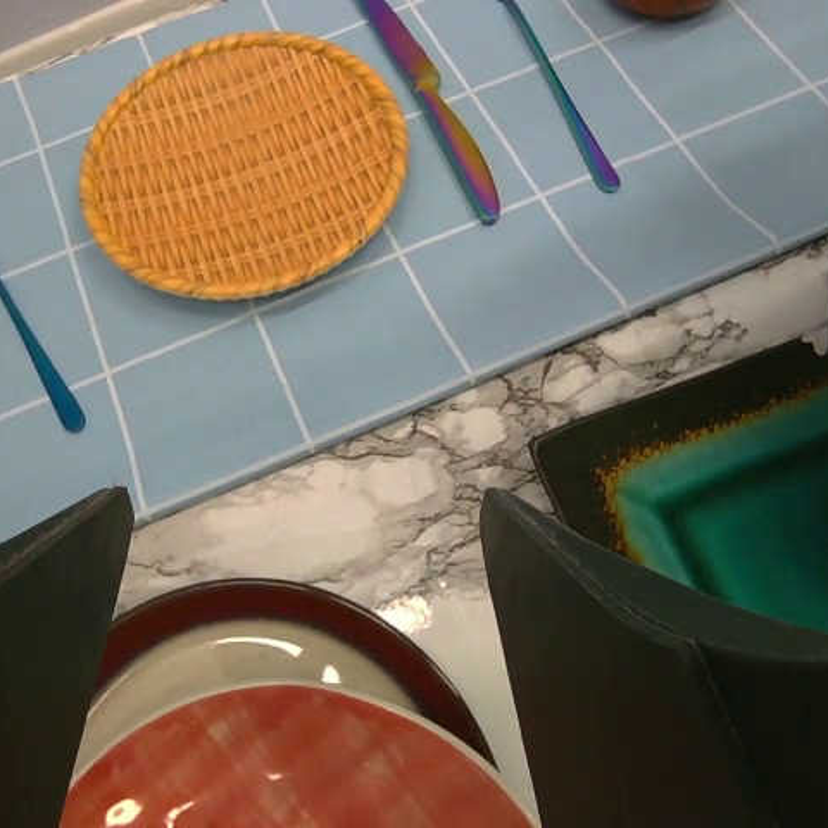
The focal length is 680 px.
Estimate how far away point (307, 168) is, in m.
0.367
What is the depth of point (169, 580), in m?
0.307
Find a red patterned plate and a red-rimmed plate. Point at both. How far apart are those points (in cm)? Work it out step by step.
Red patterned plate: at (268, 754), depth ~ 24.8 cm
Red-rimmed plate: at (211, 637), depth ~ 28.4 cm
Offset in the image plane ~ 4.2 cm
Depth offset = 28.4 - 24.8 = 3.6 cm
Total distance = sqrt(offset in the image plane**2 + depth offset**2) = sqrt(4.2**2 + 3.6**2) = 5.5 cm
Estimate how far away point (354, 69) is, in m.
0.371
